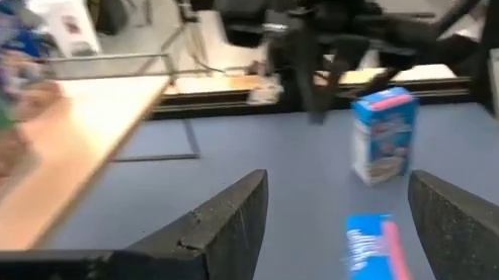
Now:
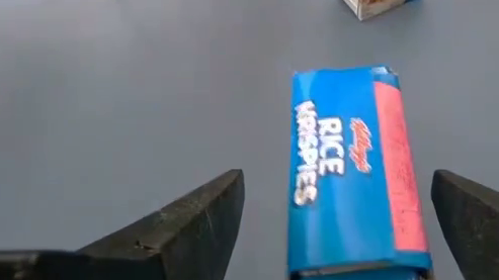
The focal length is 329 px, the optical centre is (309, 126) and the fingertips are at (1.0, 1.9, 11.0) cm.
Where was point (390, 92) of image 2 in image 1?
[391, 224]
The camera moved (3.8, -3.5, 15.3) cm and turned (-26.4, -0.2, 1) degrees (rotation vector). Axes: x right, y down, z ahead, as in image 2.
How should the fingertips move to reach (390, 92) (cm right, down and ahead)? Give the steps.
Match in image 1: (391, 224)
Lens distortion: small
Without the rotation = (391, 224) rotated by (26.4, 0.2, -1) degrees = (390, 68)
Parallax in y = 68 − 92 = -24 px
Pixels from centre = 68 − 126 = -58 px
Depth = (focal length × move down − pixels from centre × move ahead) ÷ parallax = (329 × (-3.5) − (-58) × 15.3) ÷ (-24) = (-1151.5 − (-887.4)) ÷ (-24) = -264.1 ÷ (-24) = 11.0 cm
Right of the camera = (x − centre x) × depth ÷ focal length = (390 − 309) × 11.0 ÷ 329 = 2.7 cm
Down from the camera = (y − centre y) × depth ÷ focal length = (92 − 126) × 11.0 ÷ 329 = -1.1 cm
Offset = (right, down, depth) − fingertips = (2.7, -1.1, 11.0) − (1.0, 1.9, 11.0) = (1.7, -3.0, 0.0) cm
If I closed now, would that point be between the fingertips? no
